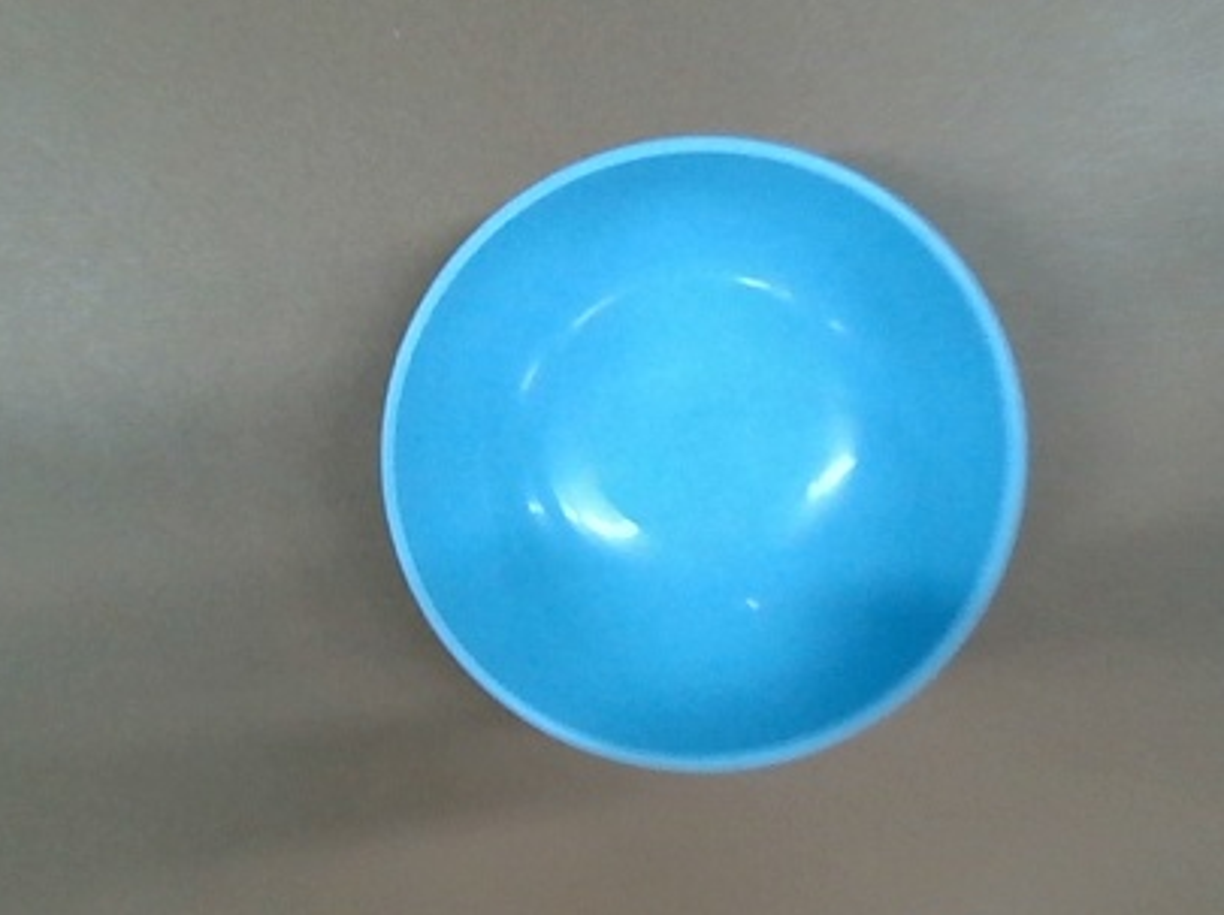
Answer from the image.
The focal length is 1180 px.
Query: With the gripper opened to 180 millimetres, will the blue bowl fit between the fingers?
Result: Yes.
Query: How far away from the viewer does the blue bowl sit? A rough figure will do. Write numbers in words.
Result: Two hundred eighty-six millimetres.
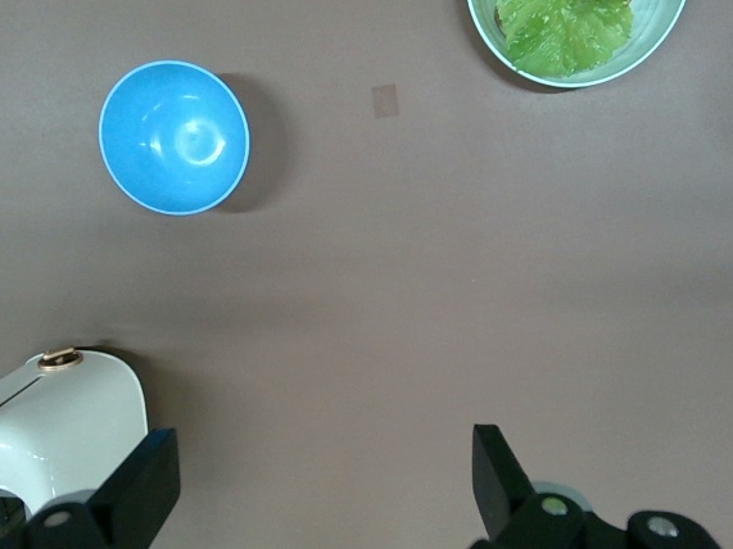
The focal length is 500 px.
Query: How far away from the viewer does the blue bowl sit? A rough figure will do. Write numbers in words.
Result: Four hundred seventy-eight millimetres.
